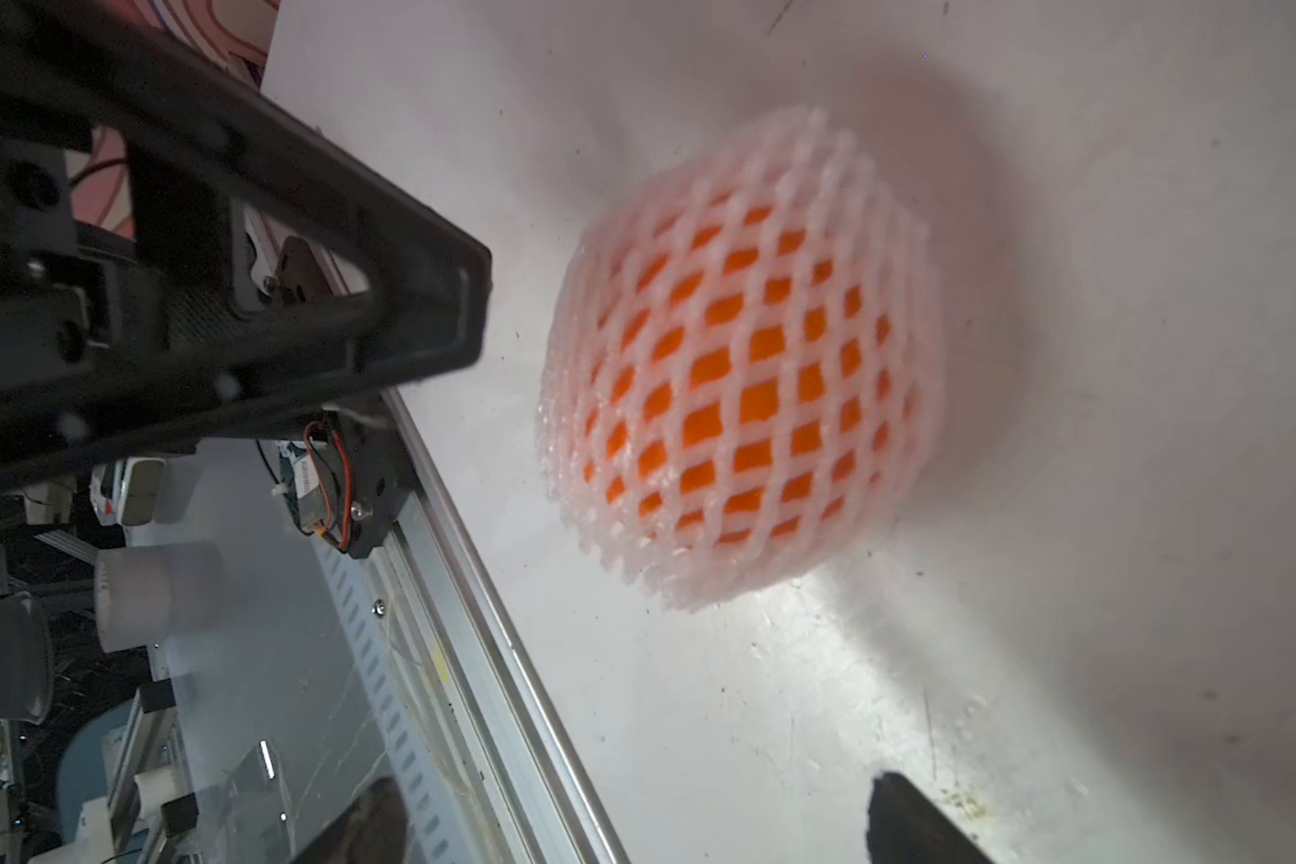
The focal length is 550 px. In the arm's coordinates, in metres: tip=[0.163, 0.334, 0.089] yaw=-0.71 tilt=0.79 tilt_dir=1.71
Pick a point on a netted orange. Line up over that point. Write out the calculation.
Netted orange: pixel (742, 366)
Going straight down, the gripper lands at: (811, 689)
Offset right in the image ≈ 0.013 m (as if seen from straight overhead; perspective puts the point's pixel left of the landing spot)
Offset up in the image ≈ 0.071 m
Image right, in the arm's axes = (cos(yaw), sin(yaw)) = (cos(-0.71), sin(-0.71)) = (0.758, -0.652)
Image up, in the arm's axes = (-sin(yaw), cos(yaw)) = (0.652, 0.758)
Move = offset right × image right + offset up × image up = 0.013 × (0.758, -0.652) + 0.071 × (0.652, 0.758) = (0.056, 0.045) m
Goal = tip + move = (0.163, 0.334) + (0.056, 0.045) = (0.219, 0.379) m
Length of the move = √(0.056² + 0.045²) = 0.072 m
Lined up before moving (within 0.02 m)? 0.072 ≥ 0.02, so no
